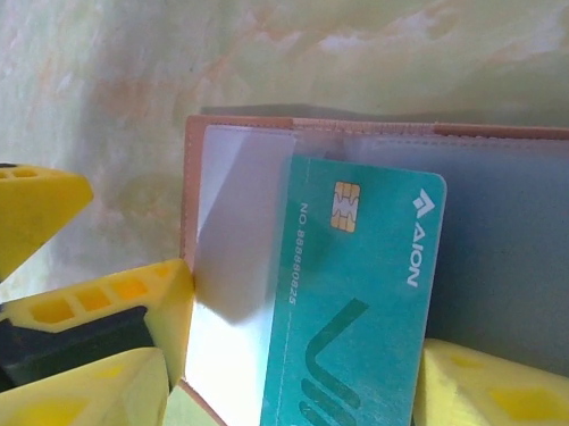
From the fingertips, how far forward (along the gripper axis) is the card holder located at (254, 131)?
Close to 7 cm.
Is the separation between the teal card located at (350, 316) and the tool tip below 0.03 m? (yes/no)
yes
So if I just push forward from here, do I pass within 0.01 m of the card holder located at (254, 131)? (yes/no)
no
